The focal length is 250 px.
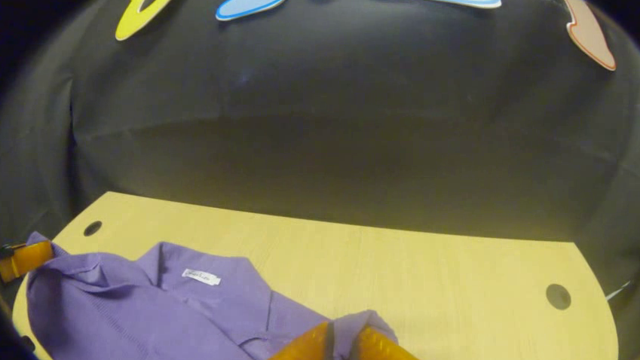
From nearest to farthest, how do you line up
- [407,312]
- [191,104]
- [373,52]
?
1. [407,312]
2. [373,52]
3. [191,104]

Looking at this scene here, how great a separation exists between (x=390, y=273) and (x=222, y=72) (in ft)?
1.209

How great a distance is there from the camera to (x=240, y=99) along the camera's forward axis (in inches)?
11.82

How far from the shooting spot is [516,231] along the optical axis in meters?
0.278

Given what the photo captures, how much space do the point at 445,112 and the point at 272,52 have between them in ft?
0.725

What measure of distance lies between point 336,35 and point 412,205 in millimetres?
265

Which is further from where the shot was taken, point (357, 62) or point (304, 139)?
point (304, 139)

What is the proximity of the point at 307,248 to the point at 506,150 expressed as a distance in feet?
0.974

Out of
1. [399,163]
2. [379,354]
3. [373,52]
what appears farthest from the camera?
[399,163]

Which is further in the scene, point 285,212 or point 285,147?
point 285,212

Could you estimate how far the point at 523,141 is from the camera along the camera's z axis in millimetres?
222

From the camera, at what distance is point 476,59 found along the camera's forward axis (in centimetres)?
19.7

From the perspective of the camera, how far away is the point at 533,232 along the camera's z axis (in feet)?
0.884

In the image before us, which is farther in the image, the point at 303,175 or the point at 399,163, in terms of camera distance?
the point at 303,175

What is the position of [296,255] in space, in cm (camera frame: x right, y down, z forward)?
(-3.1, 10.7, 29.0)

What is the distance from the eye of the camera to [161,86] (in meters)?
0.322

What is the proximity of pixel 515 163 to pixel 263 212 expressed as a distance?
1.246 feet

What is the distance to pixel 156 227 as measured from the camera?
0.355m

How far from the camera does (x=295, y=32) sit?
0.792 ft

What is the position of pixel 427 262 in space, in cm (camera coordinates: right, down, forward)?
(13.5, 11.4, 26.4)

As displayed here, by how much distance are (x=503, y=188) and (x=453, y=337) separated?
0.742ft

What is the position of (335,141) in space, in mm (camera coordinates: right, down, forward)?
(19, -54, 295)

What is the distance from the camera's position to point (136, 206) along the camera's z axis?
1.374 ft
